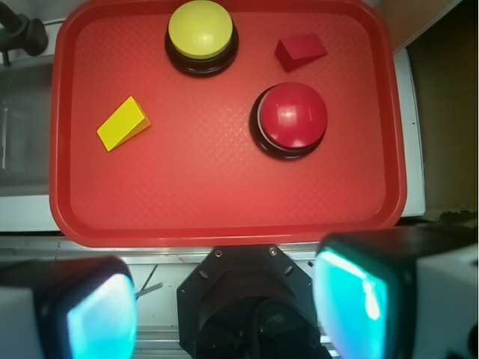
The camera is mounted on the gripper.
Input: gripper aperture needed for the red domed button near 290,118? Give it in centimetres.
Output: Probably around 7.4 centimetres.
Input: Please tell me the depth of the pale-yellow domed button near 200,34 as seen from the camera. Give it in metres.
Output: 0.261 metres.
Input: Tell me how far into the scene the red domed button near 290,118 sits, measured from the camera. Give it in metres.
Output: That's 0.256 metres.
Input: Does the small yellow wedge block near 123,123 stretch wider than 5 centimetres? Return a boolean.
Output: False
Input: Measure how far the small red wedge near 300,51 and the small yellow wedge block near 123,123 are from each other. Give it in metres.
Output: Estimated: 0.218 metres.
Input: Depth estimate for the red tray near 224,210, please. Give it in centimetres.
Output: Roughly 28.4 centimetres.
